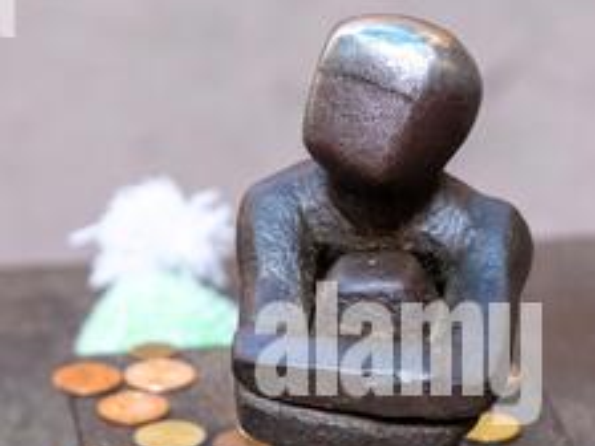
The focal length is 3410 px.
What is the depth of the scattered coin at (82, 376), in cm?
107.2
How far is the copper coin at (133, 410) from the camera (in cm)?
105.0
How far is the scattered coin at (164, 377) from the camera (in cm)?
107.7
